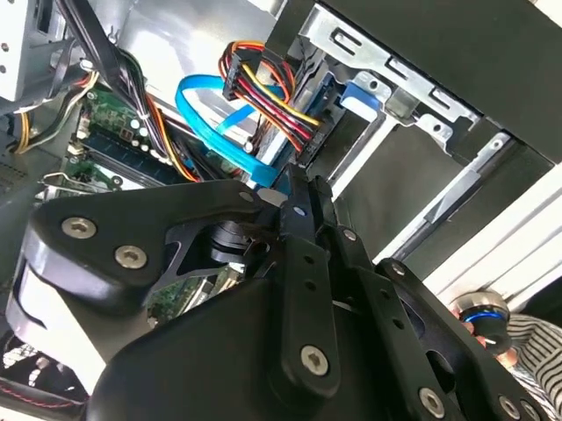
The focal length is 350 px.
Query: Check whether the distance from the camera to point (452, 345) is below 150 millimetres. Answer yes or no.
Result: Yes
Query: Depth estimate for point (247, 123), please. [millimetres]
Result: 316 millimetres
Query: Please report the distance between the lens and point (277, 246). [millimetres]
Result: 102 millimetres
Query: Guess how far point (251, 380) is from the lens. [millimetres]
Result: 65 millimetres
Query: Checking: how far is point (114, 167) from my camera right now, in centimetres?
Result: 30.8 centimetres
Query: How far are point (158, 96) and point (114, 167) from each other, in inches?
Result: 3.0 inches
